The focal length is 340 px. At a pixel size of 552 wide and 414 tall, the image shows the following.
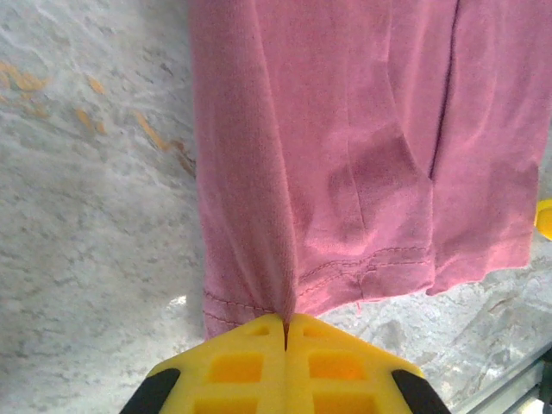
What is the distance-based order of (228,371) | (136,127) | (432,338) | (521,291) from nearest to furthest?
1. (228,371)
2. (136,127)
3. (432,338)
4. (521,291)

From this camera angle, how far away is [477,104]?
170 mm

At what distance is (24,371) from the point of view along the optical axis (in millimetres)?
88

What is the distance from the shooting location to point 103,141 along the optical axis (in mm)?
89

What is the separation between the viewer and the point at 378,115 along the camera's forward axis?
0.14 m

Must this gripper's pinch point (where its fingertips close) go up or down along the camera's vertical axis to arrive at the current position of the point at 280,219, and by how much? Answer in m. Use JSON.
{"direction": "up", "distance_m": 0.032}

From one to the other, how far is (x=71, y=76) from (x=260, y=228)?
2.47 inches

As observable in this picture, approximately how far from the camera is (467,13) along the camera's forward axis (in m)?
0.16

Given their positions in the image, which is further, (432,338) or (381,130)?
(432,338)

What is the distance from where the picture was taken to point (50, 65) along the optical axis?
0.08 meters

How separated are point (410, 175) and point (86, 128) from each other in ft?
0.40

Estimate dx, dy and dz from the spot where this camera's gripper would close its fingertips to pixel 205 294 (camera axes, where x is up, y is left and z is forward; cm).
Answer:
(0.6, 2.6, 1.9)

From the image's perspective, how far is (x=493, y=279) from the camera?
0.23 meters

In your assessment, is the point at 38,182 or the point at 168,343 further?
the point at 168,343

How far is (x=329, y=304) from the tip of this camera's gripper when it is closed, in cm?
5.3

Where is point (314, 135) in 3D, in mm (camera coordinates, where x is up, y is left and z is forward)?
(27, -13, 128)

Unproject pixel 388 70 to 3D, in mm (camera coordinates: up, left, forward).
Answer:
(57, -45, 140)

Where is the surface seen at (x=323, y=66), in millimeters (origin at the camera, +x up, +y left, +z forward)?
(52, -16, 124)

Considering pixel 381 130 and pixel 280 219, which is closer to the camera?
pixel 280 219

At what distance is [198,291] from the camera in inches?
4.38

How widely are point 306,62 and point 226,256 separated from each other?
0.07 metres

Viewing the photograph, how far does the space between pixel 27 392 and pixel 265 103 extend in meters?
0.10

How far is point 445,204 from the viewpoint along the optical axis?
0.17 metres

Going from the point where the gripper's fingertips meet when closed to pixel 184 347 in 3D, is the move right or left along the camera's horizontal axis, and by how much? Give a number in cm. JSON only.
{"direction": "left", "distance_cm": 3.3}

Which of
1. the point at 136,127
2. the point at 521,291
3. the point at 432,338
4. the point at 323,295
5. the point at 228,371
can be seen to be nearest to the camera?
the point at 228,371

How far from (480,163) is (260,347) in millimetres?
173

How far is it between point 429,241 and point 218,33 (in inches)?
4.86
